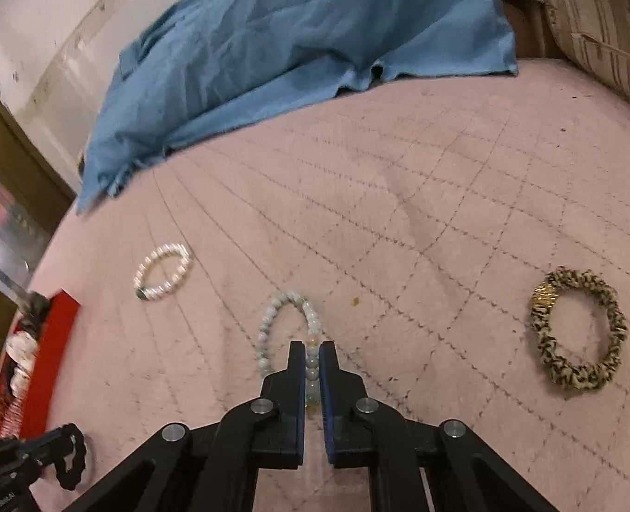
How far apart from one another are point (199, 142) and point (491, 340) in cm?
50.8

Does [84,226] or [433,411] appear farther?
[84,226]

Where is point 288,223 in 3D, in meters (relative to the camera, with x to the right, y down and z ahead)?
(-0.020, -0.024, 0.212)

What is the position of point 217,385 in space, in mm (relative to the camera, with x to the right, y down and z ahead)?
(-56, 74, 144)

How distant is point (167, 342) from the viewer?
179mm

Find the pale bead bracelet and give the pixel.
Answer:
(275, 321)

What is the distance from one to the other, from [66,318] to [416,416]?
0.377m

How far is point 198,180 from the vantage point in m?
0.334

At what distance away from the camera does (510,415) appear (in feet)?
0.273

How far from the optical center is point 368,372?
0.401 ft

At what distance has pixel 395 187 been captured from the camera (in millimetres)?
195

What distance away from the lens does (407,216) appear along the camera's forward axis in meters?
0.174

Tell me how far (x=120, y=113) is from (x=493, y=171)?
0.701 meters

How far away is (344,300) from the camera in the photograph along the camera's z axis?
0.153 m

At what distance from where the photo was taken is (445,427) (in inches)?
2.49

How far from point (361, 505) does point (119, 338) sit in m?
0.231

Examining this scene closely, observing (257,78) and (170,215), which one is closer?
(170,215)

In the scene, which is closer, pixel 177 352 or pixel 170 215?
pixel 177 352
